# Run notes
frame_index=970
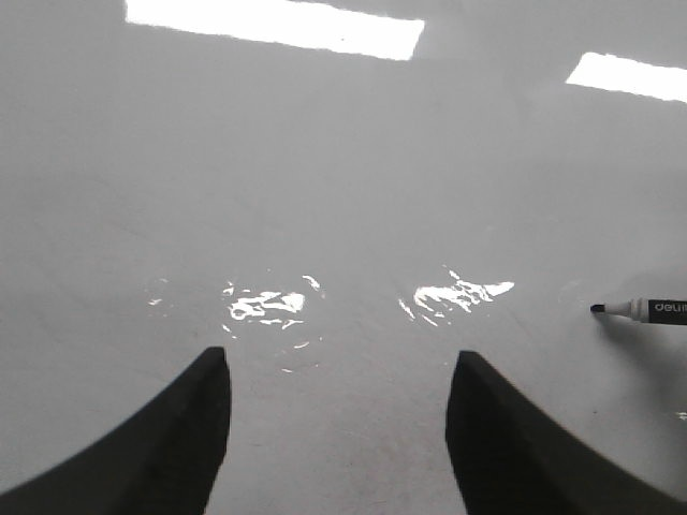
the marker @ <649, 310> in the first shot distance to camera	12.2 inches
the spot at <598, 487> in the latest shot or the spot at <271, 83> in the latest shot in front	The spot at <598, 487> in the latest shot
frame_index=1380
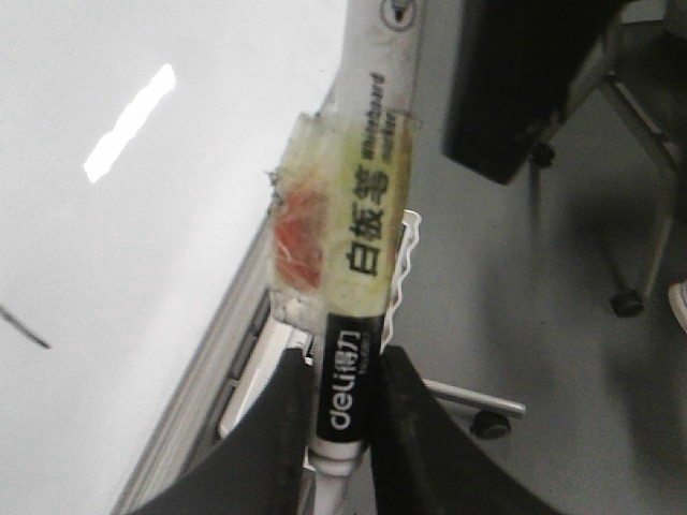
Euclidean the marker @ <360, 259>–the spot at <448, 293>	47.8 inches
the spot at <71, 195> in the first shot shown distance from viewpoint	8.4 inches
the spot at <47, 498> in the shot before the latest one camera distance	2.4 inches
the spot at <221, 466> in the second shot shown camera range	2.8 inches
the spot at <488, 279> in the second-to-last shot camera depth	11.6 inches
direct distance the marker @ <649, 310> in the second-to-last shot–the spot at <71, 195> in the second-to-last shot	12.1 inches
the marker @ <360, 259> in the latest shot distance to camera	3.9 inches
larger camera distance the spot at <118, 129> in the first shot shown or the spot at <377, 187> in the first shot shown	The spot at <377, 187> in the first shot shown
